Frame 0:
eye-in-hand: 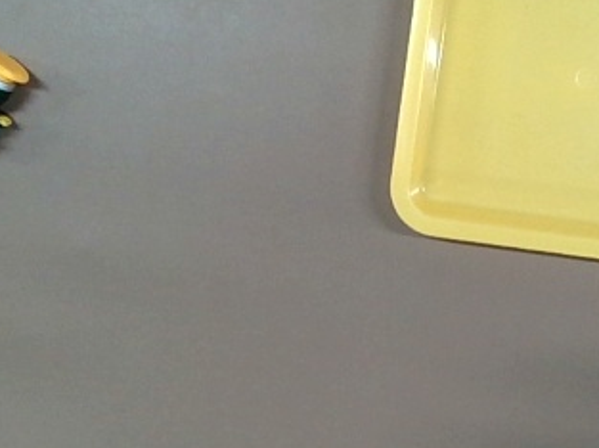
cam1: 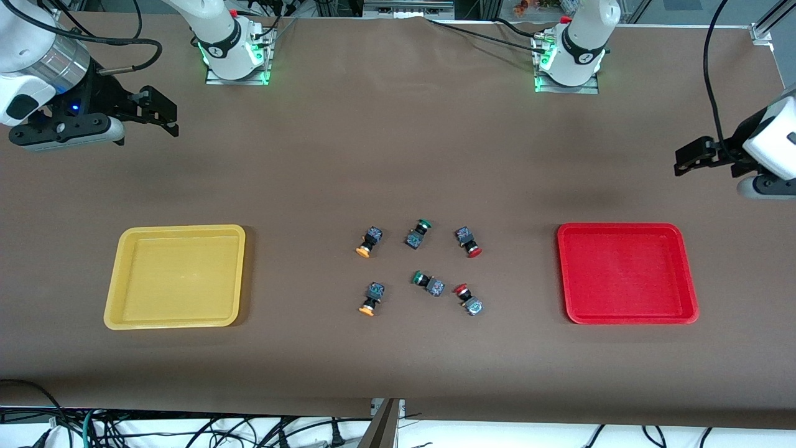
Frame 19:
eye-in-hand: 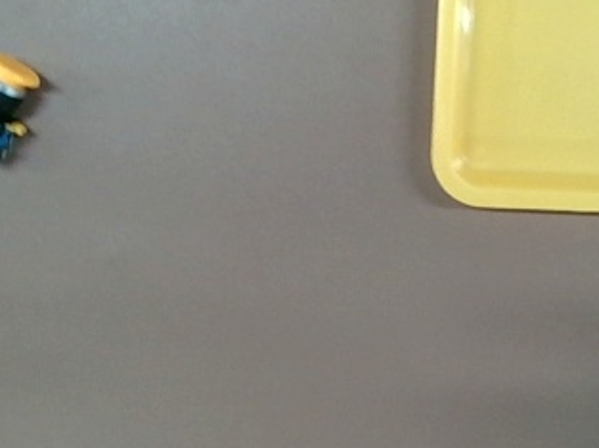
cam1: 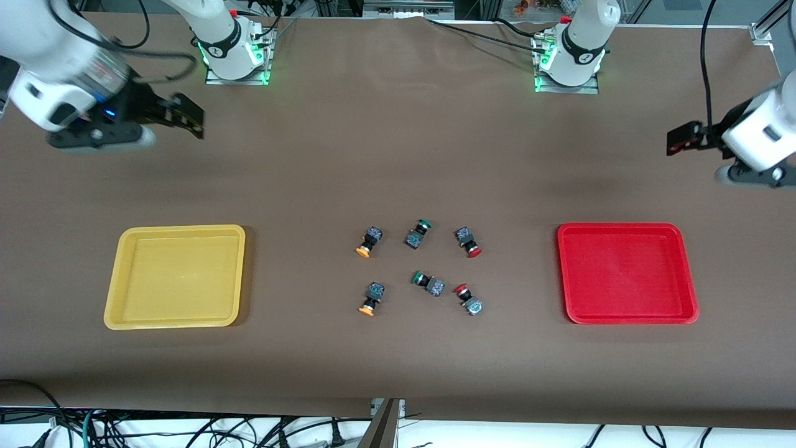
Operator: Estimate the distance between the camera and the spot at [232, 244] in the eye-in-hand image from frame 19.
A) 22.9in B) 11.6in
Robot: A)
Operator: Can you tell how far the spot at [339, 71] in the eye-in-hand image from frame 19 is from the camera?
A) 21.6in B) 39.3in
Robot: A)
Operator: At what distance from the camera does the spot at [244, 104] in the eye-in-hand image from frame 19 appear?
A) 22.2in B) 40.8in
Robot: A)
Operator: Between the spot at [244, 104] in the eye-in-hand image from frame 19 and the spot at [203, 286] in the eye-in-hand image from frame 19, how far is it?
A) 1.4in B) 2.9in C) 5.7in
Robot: C)
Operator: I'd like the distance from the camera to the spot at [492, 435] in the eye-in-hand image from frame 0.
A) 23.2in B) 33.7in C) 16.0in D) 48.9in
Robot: A)
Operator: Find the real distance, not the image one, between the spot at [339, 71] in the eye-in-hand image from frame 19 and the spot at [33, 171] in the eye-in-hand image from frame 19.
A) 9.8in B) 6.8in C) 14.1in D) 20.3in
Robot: A)
